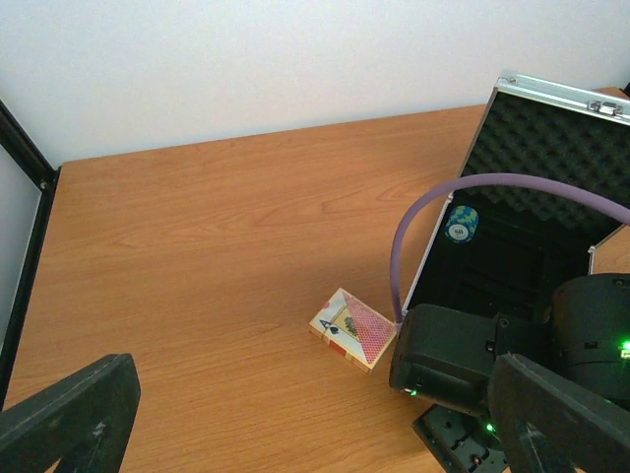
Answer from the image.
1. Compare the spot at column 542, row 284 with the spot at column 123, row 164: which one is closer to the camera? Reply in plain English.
In this photo, of the spot at column 542, row 284 and the spot at column 123, row 164, the one closer to the camera is the spot at column 542, row 284.
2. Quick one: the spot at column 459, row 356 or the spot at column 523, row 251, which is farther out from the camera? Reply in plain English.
Between the spot at column 523, row 251 and the spot at column 459, row 356, the greater distance from the camera belongs to the spot at column 523, row 251.
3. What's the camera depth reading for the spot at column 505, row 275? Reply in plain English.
The spot at column 505, row 275 is at a depth of 518mm.
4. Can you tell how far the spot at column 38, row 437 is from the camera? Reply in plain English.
The spot at column 38, row 437 has a depth from the camera of 63mm.
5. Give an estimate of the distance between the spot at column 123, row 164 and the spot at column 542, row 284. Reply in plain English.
The segment joining the spot at column 123, row 164 and the spot at column 542, row 284 has a length of 677mm.
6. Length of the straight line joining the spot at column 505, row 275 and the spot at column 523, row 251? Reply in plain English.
The direct distance between the spot at column 505, row 275 and the spot at column 523, row 251 works out to 50mm.
